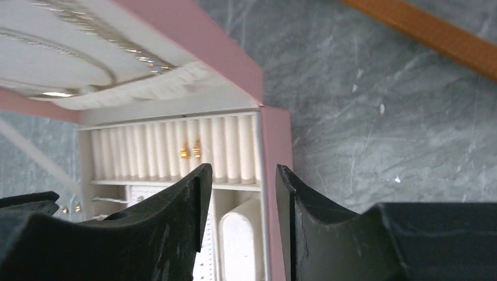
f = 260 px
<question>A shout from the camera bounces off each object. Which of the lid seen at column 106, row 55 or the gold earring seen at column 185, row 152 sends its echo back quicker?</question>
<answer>The lid</answer>
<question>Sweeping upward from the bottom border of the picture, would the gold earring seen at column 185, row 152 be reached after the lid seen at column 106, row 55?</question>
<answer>No</answer>
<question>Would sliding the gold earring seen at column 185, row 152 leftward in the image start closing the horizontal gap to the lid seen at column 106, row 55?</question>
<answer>Yes</answer>
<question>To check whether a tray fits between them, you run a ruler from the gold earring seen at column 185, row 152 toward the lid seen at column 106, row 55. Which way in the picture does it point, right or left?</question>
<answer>Left</answer>
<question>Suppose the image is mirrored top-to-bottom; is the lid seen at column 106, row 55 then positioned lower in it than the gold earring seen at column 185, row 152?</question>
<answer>Yes</answer>
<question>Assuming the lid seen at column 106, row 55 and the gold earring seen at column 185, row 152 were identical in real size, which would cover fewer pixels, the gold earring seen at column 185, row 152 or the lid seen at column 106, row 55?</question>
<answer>The gold earring</answer>
